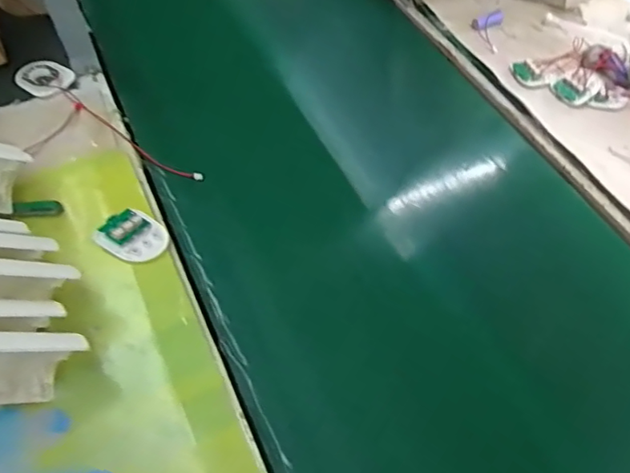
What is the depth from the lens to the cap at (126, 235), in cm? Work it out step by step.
Edge pixels: (107, 219), (159, 255)
Actual span across the view ≈ 5.7 cm
Apparent span = √((159 − 107)² + (255 − 219)²) = 63 px
Focal length ≈ 540 px
Depth = focal length × actual span / apparent span = 540 × 5.7 / 63 = 48.9 cm
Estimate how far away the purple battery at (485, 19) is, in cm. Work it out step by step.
Edge pixels: (472, 28), (504, 14)
Actual span across the view ≈ 4.7 cm
Apparent span = √((504 − 472)² + (28 − 14)²) = 35 px
Depth = focal length × actual span / apparent span = 540 × 4.7 / 35 = 72.5 cm
